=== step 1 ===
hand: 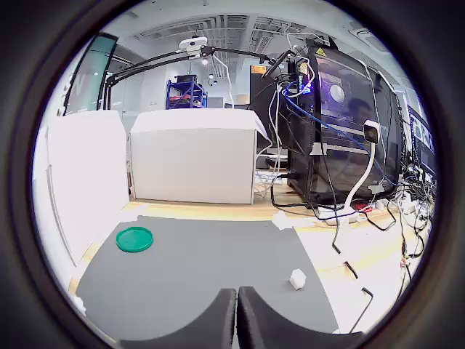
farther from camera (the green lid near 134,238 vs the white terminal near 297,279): green lid
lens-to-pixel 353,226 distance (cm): 39
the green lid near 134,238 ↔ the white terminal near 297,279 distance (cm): 30
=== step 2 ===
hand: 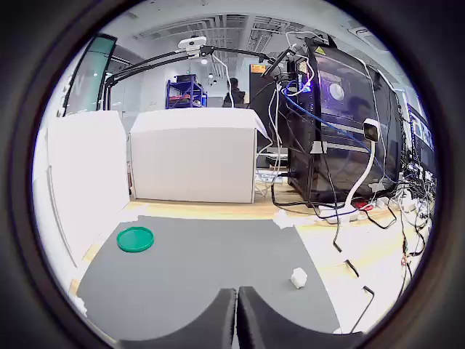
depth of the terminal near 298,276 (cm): 24
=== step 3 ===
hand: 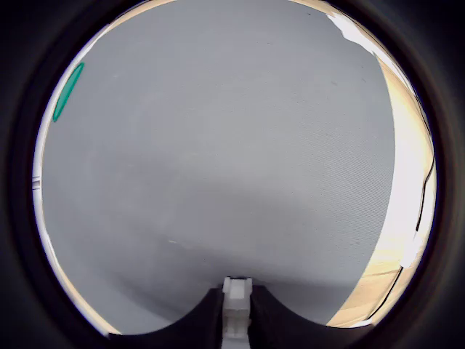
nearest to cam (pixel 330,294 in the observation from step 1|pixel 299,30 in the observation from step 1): pixel 330,294 in the observation from step 1
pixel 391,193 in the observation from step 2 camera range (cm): 50
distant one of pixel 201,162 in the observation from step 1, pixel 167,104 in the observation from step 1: pixel 167,104 in the observation from step 1
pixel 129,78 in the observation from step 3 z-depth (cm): 9
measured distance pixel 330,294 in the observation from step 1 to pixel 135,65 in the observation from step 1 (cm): 73
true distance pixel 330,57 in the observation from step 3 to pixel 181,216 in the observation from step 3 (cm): 11
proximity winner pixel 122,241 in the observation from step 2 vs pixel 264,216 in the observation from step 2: pixel 122,241 in the observation from step 2
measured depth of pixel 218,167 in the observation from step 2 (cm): 51
